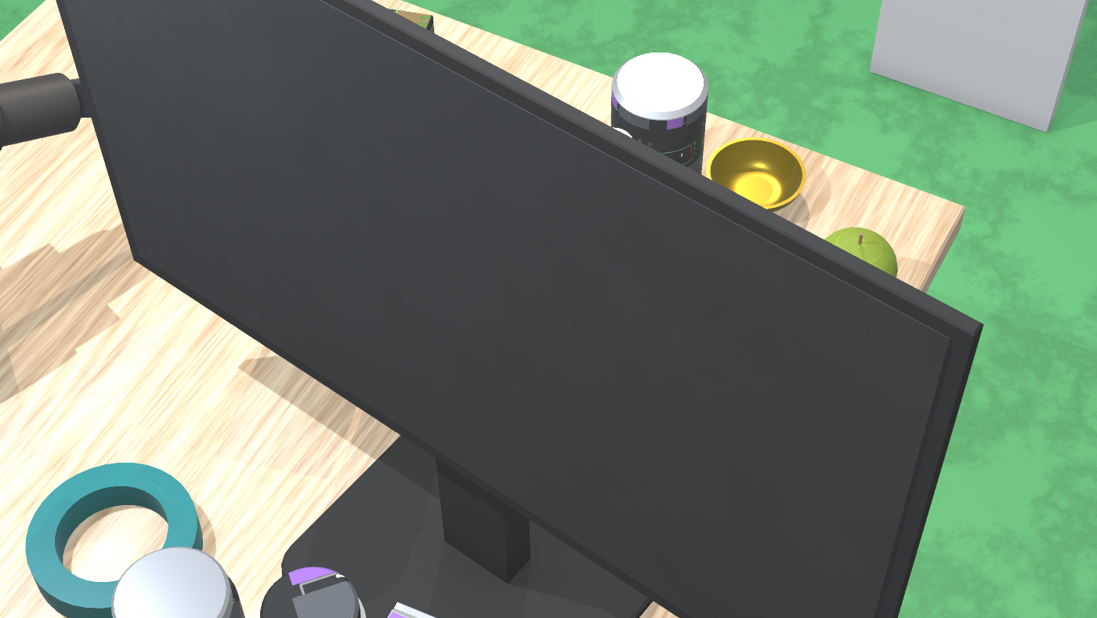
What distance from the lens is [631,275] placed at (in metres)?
0.81

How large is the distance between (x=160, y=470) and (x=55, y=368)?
0.485ft

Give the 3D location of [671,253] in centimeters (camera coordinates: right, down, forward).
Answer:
(5.5, -2.5, 77.5)

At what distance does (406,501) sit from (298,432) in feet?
0.35

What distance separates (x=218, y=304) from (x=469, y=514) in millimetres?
216

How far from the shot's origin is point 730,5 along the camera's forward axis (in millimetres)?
2885

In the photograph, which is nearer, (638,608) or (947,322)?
(947,322)

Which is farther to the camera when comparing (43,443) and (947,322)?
(43,443)

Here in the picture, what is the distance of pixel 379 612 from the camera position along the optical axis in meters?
1.14

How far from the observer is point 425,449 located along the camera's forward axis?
107.9 centimetres

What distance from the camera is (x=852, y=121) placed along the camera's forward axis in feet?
8.88

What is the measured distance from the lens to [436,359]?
3.244 feet

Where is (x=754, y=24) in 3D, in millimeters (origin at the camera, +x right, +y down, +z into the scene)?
(342, -470, 2855)

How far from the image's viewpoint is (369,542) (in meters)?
1.18

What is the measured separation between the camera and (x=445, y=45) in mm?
790

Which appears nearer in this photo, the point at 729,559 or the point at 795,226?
the point at 795,226

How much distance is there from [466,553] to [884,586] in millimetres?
394
